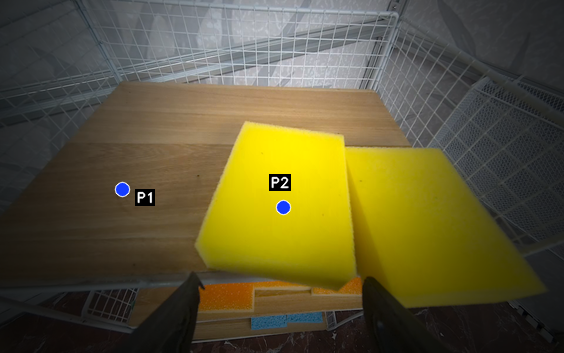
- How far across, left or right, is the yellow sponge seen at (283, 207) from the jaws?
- right by 0.1 inches
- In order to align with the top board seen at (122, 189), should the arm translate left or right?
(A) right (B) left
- B
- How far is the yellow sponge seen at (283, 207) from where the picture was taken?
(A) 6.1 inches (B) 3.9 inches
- B
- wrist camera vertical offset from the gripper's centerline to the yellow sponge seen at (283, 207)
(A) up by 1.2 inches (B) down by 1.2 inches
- A
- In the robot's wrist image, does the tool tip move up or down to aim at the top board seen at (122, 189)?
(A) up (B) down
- A
